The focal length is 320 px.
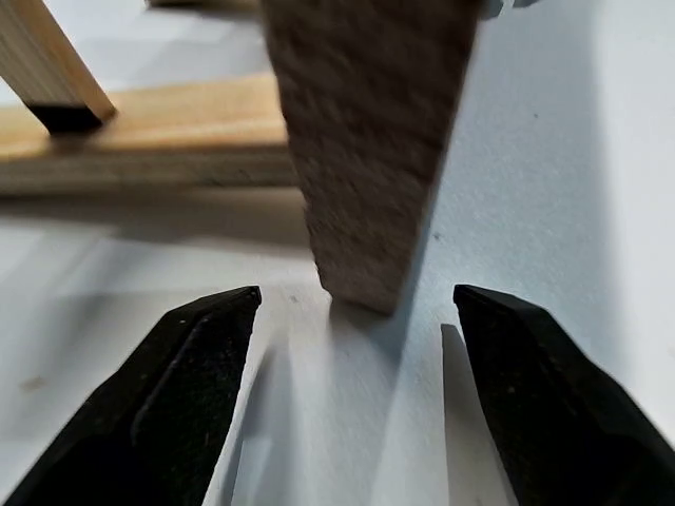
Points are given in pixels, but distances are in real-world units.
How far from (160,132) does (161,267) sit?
4.9 cm

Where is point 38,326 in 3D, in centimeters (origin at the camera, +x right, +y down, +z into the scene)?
(-11.5, 1.9, 11.8)

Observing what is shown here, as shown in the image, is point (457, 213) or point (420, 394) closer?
point (420, 394)

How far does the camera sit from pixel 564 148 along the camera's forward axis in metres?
0.140

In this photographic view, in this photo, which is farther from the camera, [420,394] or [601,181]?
[601,181]

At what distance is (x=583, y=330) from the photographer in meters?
0.101

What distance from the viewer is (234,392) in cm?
8.0

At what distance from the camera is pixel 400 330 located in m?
0.107

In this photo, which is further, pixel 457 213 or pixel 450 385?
pixel 457 213

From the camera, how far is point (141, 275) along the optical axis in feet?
0.409

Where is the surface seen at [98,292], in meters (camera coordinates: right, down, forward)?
(-0.096, 0.007, 0.123)

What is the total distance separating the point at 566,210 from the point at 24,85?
0.199 meters

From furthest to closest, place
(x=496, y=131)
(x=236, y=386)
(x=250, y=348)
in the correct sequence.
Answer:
(x=496, y=131) → (x=250, y=348) → (x=236, y=386)

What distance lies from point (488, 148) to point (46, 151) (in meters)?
0.182

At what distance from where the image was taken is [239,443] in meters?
0.094

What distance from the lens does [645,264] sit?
0.361ft

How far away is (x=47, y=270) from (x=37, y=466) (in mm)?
114

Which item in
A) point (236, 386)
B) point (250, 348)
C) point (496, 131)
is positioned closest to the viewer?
point (236, 386)

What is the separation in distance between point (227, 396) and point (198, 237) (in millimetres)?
76

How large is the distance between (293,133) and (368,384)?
7.4 cm

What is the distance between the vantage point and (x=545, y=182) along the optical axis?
13.2 cm

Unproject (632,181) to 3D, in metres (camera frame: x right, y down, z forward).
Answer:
(0.113, -0.037, 0.128)

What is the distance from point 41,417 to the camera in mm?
101
